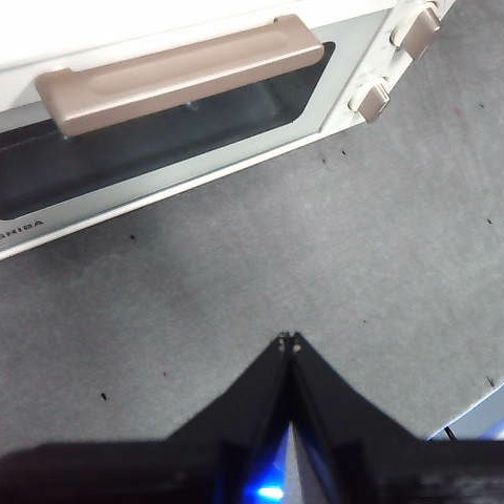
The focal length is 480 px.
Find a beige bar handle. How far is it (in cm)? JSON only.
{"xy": [107, 95], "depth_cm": 19.8}
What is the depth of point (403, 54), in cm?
36.6
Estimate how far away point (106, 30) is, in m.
0.201
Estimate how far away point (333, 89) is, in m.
0.363
